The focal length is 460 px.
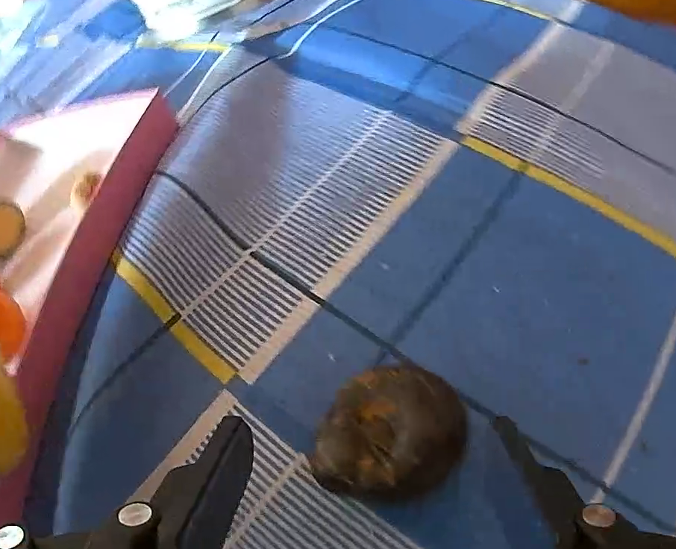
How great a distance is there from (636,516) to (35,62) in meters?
0.636

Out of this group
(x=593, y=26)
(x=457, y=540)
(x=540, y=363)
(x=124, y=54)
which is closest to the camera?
(x=457, y=540)

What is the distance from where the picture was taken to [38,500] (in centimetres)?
15.6

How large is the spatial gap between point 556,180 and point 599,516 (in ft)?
0.540

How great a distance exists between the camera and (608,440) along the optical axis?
5.31 inches

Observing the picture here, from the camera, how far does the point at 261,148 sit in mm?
233

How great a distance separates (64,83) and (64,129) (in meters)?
0.139

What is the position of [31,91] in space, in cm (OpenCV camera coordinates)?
(-32.8, -19.9, 38.1)

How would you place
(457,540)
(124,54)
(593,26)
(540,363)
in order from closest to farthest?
(457,540)
(540,363)
(593,26)
(124,54)

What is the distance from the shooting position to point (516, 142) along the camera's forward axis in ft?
0.687

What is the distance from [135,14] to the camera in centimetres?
41.6

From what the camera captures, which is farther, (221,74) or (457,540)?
(221,74)

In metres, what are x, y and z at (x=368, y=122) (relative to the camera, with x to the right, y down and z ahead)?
(0.015, -0.080, 0.233)

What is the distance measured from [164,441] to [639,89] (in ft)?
1.018

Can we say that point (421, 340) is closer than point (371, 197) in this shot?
Yes

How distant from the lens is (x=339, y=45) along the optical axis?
27.0cm

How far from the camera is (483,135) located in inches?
8.47

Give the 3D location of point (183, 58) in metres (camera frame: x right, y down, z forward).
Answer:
(-0.122, -0.170, 0.317)

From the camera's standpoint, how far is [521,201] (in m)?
0.193

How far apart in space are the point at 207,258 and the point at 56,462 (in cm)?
11.7

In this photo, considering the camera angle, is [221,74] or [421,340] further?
[221,74]

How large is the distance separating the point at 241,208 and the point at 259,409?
9.7 centimetres

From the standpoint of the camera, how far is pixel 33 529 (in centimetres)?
14.9
